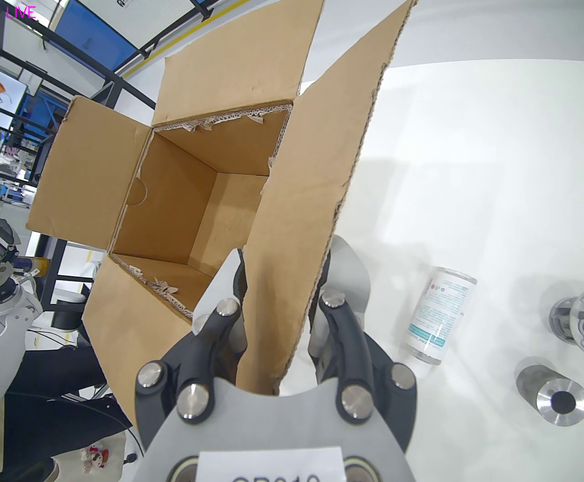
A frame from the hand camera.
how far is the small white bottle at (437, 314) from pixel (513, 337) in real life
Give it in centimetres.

My estimate is 8.1 cm.

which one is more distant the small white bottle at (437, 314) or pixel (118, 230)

The farther one is pixel (118, 230).

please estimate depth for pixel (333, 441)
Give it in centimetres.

5.0 cm from the camera.

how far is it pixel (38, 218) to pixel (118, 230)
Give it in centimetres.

I'd say 10.1 cm.

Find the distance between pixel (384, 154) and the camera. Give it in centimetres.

30.8 cm from the camera.

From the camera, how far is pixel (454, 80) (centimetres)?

Roughly 27.0 cm.

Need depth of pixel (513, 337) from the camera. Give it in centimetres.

The depth is 20.4 cm.

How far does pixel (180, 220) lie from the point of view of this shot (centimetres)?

It's about 42.7 cm away.

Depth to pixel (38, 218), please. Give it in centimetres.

29.6 cm from the camera.

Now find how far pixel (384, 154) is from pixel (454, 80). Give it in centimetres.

Somewhere around 13.4 cm.

